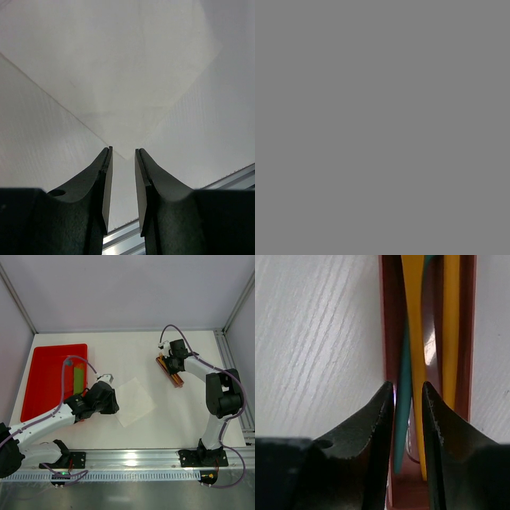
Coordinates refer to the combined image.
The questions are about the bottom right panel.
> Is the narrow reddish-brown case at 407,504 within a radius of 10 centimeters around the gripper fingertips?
yep
